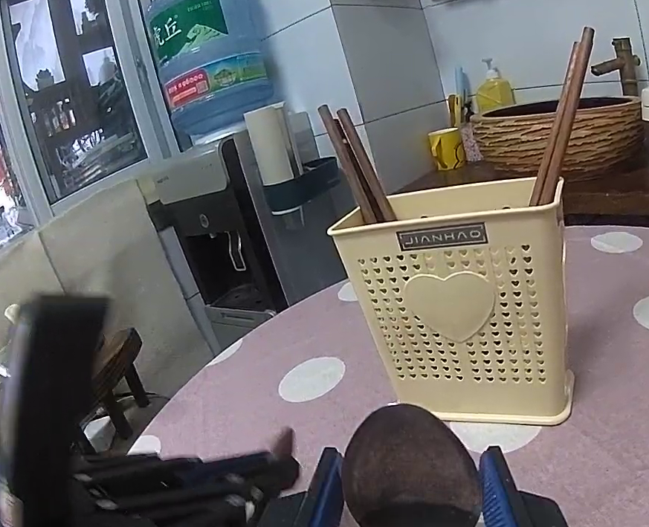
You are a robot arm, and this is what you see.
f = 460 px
Let me know the depth of pixel (445, 326).
[A] 279 millimetres
[B] 604 millimetres
[A]
Depth-wise, pixel (81, 392) or pixel (361, 17): which comes first?
[A] pixel (81, 392)
[B] pixel (361, 17)
[A]
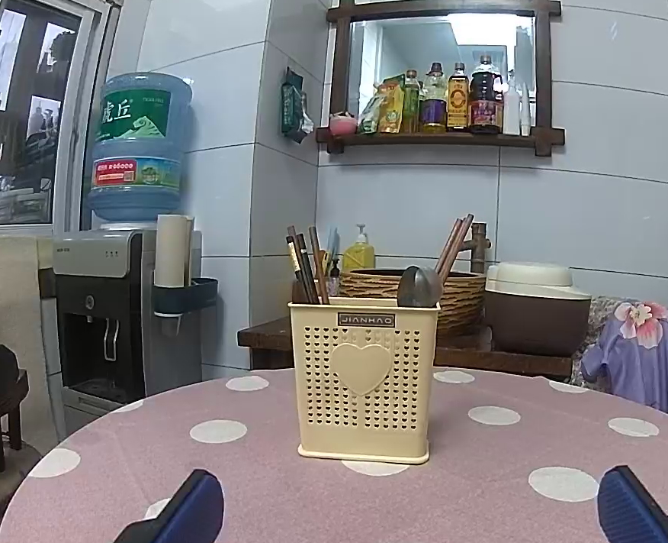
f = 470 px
Let me know the depth of pixel (412, 192).
[A] 1461 millimetres
[B] 816 millimetres
[A]
Depth-wise, pixel (387, 384) or pixel (512, 271): which comes first?
[A] pixel (387, 384)
[B] pixel (512, 271)
[A]
